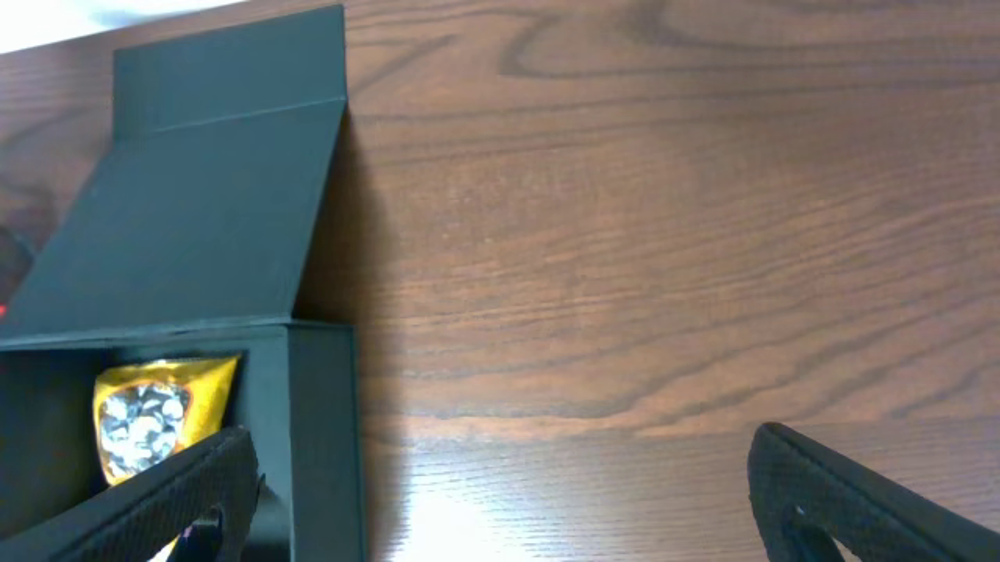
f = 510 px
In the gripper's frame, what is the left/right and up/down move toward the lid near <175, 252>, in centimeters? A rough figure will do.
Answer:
Left: 20 cm, down: 5 cm.
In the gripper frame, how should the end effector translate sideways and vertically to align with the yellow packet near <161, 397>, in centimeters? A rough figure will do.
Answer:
Left: 22 cm, down: 14 cm.
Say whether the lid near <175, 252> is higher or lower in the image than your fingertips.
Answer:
Higher.
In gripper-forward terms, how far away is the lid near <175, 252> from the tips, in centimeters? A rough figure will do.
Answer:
Roughly 22 cm.
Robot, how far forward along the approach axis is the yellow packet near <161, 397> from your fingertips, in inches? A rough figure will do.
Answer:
Roughly 8 in.
